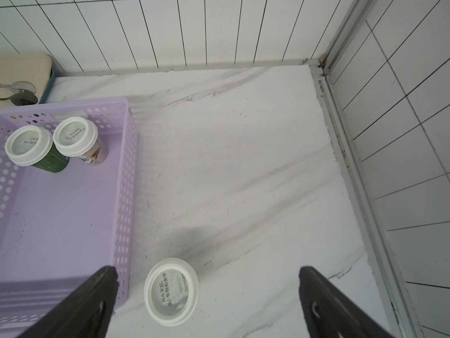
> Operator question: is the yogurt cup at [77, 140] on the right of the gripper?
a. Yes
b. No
b. No
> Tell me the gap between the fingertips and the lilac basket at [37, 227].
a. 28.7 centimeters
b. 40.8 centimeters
b. 40.8 centimeters
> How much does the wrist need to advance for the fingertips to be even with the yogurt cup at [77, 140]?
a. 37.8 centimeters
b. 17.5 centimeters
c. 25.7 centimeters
c. 25.7 centimeters
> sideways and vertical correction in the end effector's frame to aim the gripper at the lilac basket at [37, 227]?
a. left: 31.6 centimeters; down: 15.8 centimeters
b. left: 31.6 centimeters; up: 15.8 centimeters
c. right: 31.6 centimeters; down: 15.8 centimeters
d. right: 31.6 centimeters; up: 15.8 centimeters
a. left: 31.6 centimeters; down: 15.8 centimeters
